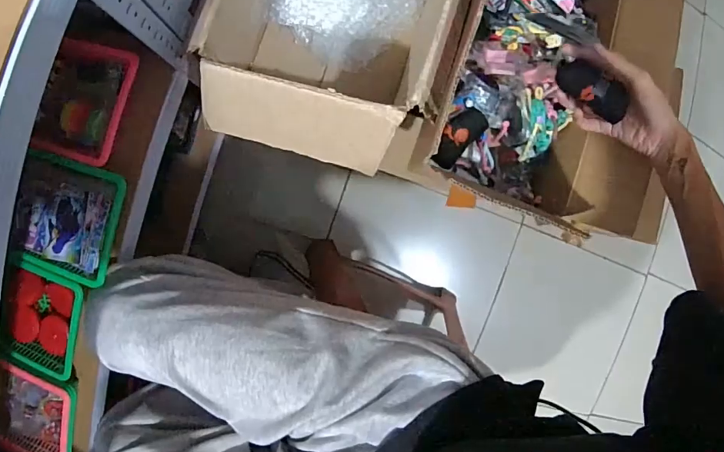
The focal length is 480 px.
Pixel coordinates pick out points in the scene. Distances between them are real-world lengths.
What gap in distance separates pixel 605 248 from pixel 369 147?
2.777 ft

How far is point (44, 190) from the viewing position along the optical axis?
1.525 feet

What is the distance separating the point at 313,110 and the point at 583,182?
1.067ft

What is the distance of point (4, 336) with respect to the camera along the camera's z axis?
48.2 cm

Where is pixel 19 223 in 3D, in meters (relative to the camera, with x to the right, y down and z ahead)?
(-0.413, -0.007, 0.463)

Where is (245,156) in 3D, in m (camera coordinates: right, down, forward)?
(-0.240, -0.144, 0.949)

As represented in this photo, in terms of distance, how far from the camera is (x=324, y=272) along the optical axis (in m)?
0.85

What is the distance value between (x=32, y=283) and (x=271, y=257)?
511 mm

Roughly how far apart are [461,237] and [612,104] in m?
1.20

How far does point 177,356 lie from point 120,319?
0.08 m

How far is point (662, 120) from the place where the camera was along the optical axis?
41.4cm

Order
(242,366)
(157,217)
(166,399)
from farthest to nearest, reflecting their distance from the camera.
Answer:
1. (157,217)
2. (166,399)
3. (242,366)

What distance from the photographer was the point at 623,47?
0.49m

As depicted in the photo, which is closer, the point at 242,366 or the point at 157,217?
the point at 242,366

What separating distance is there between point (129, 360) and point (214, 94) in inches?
11.25

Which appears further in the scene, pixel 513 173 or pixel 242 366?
pixel 513 173

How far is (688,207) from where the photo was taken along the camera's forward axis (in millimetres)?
384

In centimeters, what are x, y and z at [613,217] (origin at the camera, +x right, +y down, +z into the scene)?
(30.1, -1.3, 51.3)

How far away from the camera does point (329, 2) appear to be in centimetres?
55.3

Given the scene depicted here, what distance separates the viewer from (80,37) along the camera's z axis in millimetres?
449

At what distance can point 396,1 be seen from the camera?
603 mm

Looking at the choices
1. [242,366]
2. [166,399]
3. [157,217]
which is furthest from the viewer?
[157,217]
